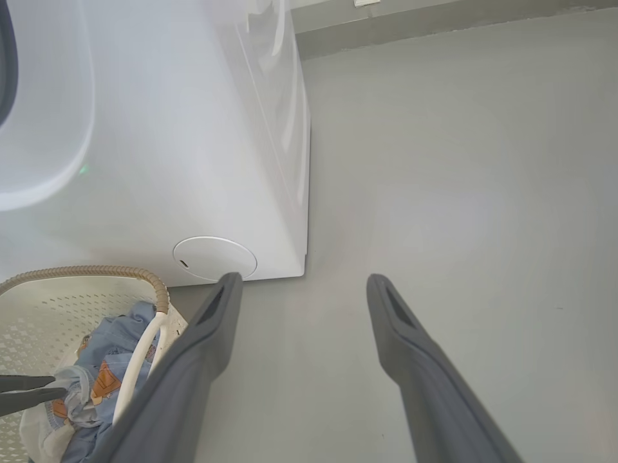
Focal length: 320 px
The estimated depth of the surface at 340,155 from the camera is 25 in.
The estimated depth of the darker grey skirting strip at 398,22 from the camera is 35 in.
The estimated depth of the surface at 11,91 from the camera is 10 in.
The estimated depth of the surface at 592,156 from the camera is 20 in.
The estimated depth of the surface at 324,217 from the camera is 21 in.
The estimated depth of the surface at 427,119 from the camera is 26 in.
